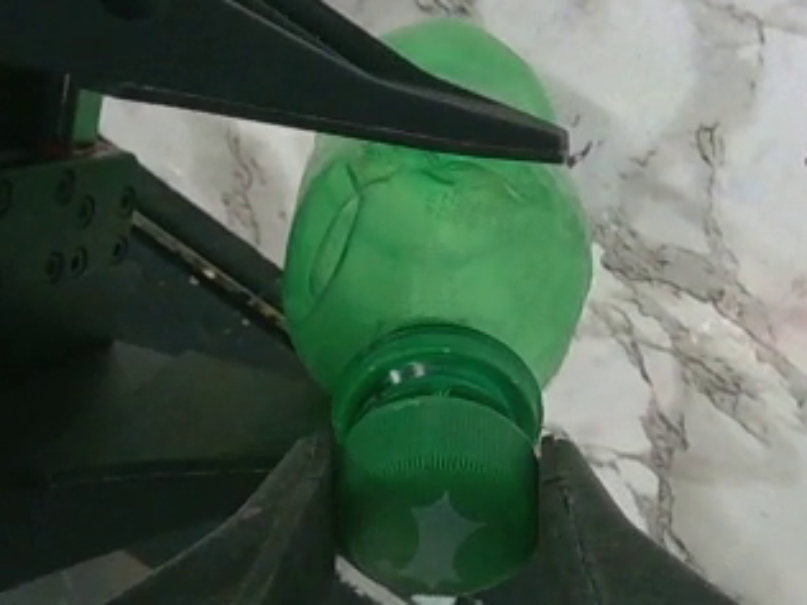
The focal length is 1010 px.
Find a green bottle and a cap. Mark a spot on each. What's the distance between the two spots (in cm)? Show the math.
Green bottle: at (437, 266), depth ≈ 16.7 cm
Cap: at (437, 470), depth ≈ 13.4 cm
Offset across the image ≈ 2.9 cm
Depth offset = 16.7 - 13.4 = 3.3 cm
Straight-line distance = sqrt(offset across the image^2 + depth offset^2) = sqrt(2.9^2 + 3.3^2) = 4.4 cm
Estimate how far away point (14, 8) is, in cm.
11.7
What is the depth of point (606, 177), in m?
0.324
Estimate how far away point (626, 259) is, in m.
0.331
